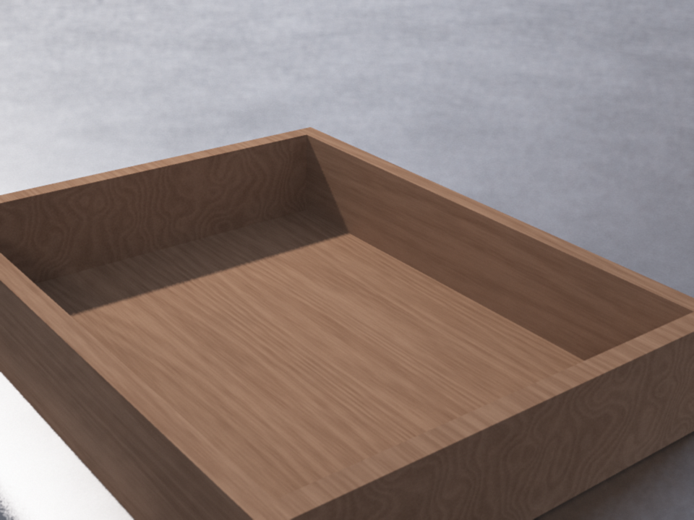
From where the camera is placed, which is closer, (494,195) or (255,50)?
(494,195)

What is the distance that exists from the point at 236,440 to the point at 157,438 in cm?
5.3

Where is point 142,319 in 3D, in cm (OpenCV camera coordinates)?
(-6.6, 1.9, 34.7)

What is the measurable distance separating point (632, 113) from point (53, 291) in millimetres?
337

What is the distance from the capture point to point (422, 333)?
343 mm

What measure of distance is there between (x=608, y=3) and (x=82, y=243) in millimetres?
566

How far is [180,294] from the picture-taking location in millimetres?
364

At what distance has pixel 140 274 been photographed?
377 millimetres

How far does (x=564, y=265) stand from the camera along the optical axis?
0.33 metres

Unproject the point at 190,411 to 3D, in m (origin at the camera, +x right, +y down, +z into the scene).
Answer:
(-0.044, 0.042, 0.300)

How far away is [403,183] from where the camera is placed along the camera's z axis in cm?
37.8

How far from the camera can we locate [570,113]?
56.8cm

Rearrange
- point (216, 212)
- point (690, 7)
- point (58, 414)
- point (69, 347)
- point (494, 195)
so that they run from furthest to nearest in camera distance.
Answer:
point (690, 7) → point (494, 195) → point (216, 212) → point (58, 414) → point (69, 347)

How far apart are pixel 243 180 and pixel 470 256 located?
0.10 metres

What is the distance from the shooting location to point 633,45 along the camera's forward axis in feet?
2.31

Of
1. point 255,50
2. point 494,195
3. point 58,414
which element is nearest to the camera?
point 58,414

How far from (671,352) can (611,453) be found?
1.20 inches

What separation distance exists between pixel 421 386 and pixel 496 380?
2.3 centimetres

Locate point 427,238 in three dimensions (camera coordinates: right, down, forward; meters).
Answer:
(0.028, -0.007, 0.375)

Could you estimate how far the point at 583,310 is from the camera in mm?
325

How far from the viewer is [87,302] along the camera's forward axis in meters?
0.36
